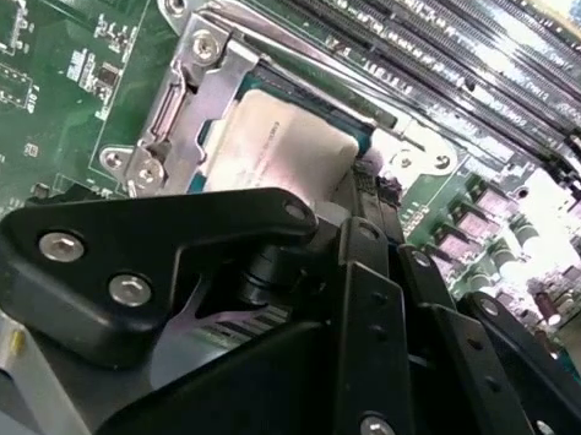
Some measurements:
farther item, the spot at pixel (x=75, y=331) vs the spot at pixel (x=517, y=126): the spot at pixel (x=517, y=126)
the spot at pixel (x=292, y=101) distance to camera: 14.6 centimetres
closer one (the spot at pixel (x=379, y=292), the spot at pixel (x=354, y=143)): the spot at pixel (x=379, y=292)
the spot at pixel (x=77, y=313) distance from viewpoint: 6.8 centimetres
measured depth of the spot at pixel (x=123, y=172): 16.9 centimetres
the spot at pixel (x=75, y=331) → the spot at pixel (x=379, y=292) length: 5.2 centimetres
